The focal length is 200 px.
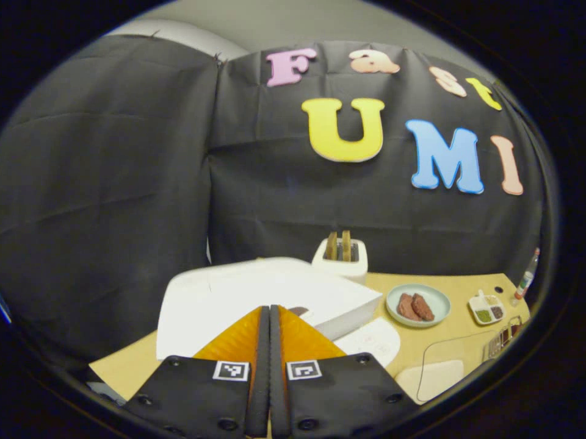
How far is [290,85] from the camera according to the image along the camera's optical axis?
0.757 m

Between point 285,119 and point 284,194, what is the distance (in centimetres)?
40.8

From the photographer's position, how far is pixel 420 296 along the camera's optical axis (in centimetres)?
42.7

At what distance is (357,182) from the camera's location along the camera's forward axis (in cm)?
73.6

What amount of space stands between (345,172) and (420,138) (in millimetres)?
383

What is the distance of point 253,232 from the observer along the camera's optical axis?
92.1 centimetres

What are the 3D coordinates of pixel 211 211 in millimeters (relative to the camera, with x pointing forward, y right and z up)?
(991, -441, 52)

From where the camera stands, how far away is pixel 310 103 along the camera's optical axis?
741 mm

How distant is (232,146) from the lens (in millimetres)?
903

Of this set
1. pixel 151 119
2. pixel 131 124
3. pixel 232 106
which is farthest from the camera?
pixel 232 106

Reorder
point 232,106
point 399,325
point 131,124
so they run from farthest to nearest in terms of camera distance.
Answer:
1. point 232,106
2. point 131,124
3. point 399,325

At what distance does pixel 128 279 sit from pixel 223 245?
551mm

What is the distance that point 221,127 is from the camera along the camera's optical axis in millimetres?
913

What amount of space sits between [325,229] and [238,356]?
75.2cm

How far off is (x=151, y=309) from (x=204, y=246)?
491mm

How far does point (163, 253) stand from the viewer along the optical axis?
2.406ft

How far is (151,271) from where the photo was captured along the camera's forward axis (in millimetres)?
671

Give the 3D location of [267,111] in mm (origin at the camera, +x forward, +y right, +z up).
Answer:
(816, -105, 602)

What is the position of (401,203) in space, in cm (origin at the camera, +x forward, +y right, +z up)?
(68.8, 43.5, 7.3)

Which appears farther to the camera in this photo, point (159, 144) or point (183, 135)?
point (183, 135)

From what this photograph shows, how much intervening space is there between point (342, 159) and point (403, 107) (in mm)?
416

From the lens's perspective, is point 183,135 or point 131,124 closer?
point 131,124

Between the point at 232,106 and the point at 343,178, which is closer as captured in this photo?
the point at 343,178
